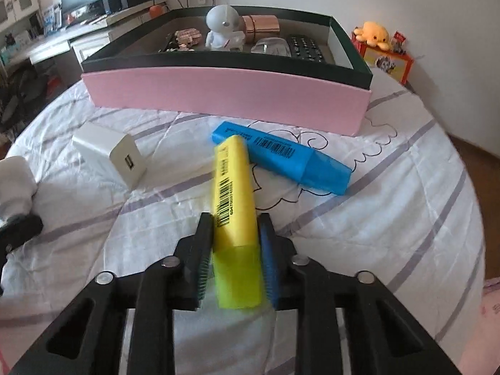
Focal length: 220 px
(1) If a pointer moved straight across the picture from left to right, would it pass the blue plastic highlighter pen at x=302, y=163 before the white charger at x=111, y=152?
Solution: no
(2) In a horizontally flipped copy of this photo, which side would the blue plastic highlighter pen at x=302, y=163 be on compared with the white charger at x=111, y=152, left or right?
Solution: left
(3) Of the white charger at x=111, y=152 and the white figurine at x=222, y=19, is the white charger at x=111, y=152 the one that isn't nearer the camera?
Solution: no
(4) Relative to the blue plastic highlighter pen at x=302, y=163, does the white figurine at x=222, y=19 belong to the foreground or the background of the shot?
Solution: the background
